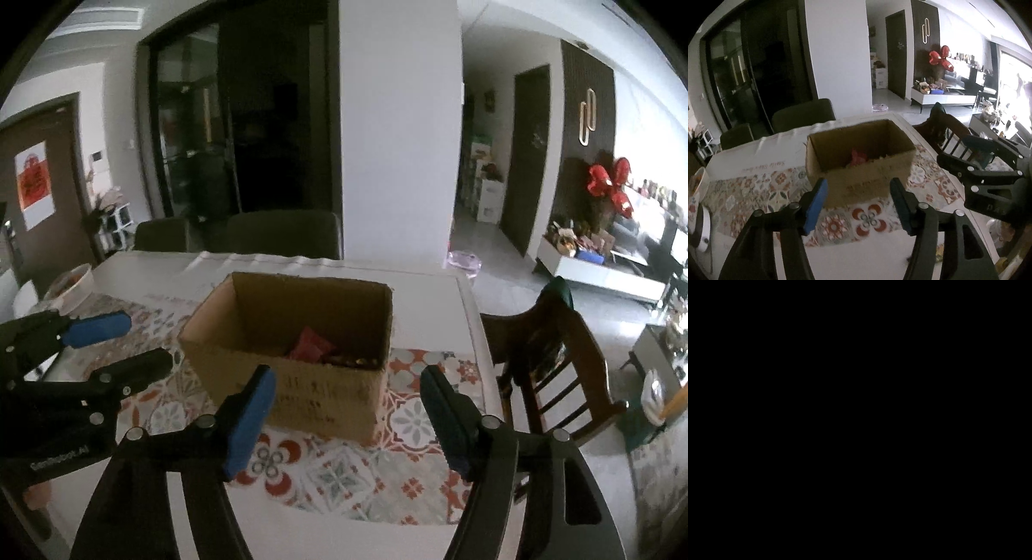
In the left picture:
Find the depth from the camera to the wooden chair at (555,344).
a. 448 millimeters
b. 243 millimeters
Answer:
a. 448 millimeters
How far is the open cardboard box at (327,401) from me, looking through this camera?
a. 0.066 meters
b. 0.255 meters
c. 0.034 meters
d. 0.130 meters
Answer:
b. 0.255 meters
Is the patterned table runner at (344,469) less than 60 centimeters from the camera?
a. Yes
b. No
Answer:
a. Yes
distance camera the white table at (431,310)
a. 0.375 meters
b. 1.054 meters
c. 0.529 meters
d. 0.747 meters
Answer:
c. 0.529 meters
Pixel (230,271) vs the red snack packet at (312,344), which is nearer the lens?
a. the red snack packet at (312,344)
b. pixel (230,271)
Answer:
a. the red snack packet at (312,344)
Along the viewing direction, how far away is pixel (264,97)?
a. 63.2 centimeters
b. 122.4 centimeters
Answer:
b. 122.4 centimeters
